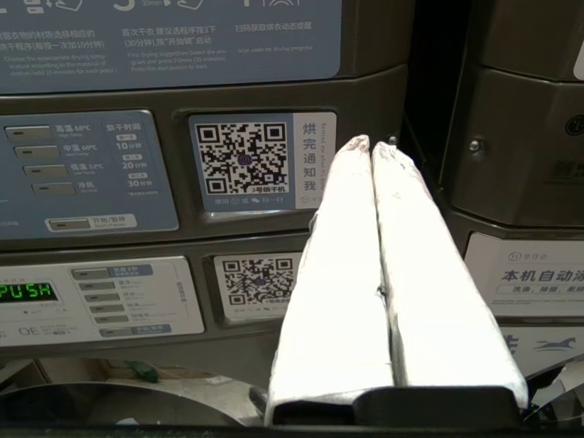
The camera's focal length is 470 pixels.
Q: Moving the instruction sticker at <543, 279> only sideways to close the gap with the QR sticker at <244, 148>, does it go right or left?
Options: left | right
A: left
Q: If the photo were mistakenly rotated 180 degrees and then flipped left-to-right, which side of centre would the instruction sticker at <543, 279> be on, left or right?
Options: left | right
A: right
